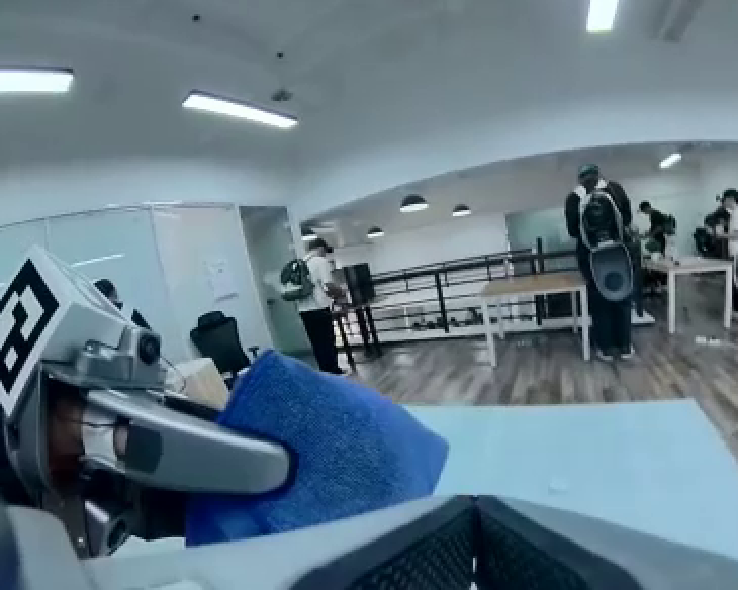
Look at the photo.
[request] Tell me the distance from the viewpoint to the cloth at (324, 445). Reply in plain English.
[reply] The camera sees the cloth at (324, 445) at a depth of 16.1 cm.
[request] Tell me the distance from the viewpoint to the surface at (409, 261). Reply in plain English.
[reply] The camera sees the surface at (409, 261) at a depth of 608.3 cm.
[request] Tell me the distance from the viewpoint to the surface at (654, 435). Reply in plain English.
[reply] The camera sees the surface at (654, 435) at a depth of 35.1 cm.
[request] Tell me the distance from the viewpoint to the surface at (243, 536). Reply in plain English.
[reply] The camera sees the surface at (243, 536) at a depth of 13.3 cm.
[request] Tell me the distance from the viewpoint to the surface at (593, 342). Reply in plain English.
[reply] The camera sees the surface at (593, 342) at a depth of 248.7 cm.
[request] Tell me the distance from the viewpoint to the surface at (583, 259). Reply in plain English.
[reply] The camera sees the surface at (583, 259) at a depth of 211.5 cm.
